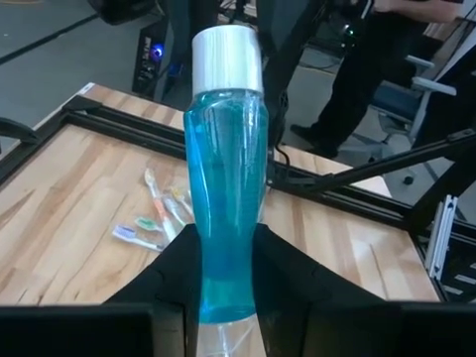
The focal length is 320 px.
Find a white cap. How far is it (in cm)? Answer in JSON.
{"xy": [226, 50], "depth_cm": 9.2}
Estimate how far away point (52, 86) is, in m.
2.294
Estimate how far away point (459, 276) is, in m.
0.672
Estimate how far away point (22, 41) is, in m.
2.708
